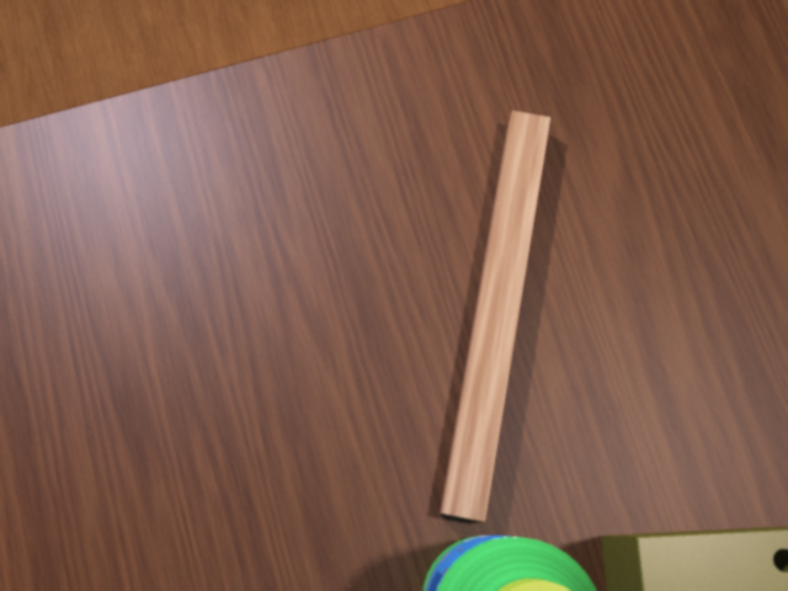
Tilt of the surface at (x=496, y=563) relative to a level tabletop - 63°
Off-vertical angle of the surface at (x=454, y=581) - 26°
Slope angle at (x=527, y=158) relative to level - 0°
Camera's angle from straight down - 15°
